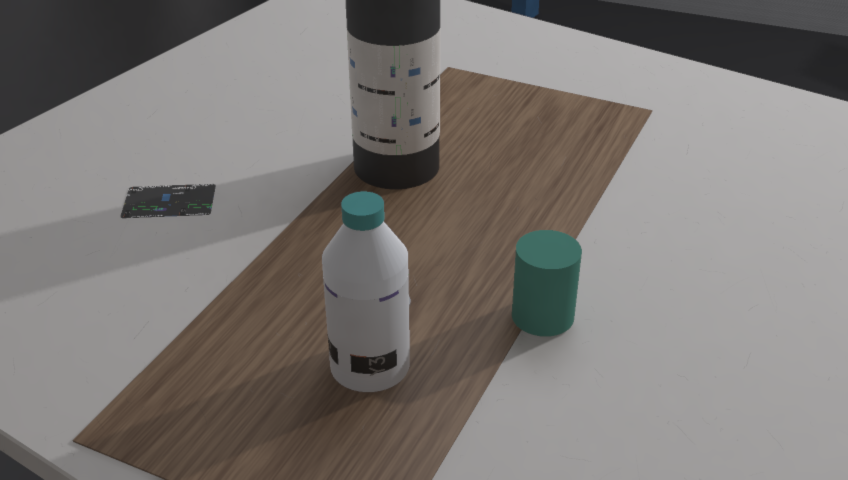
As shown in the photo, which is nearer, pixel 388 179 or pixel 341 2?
pixel 388 179

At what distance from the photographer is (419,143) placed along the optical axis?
979 mm

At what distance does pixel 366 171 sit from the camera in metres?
1.003

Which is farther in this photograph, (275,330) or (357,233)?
(275,330)

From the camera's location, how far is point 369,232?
70.9 centimetres

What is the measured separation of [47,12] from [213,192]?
276.5 cm

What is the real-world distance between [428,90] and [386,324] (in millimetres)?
296

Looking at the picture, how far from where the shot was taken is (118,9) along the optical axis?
11.356 ft

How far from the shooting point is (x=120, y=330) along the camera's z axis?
0.836 m

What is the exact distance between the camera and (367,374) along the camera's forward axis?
764 millimetres

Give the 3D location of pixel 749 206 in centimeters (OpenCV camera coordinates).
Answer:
(31.6, -3.3, 98.1)

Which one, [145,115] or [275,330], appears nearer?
[275,330]

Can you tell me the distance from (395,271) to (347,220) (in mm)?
51

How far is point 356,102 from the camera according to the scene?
3.169 ft

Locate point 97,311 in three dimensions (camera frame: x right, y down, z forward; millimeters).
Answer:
(-277, 61, 856)

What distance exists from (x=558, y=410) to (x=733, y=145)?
17.66 inches

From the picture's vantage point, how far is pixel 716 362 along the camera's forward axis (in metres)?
0.804
